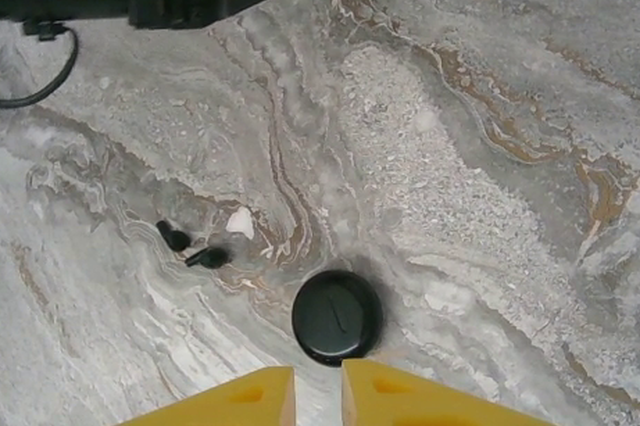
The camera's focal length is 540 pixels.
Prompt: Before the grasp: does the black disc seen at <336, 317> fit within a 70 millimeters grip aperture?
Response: Yes

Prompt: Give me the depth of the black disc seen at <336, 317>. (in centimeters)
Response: 27 centimeters

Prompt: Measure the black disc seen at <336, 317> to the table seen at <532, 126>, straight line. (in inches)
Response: 5 inches

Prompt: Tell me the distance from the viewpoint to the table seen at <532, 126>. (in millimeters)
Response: 263 millimeters

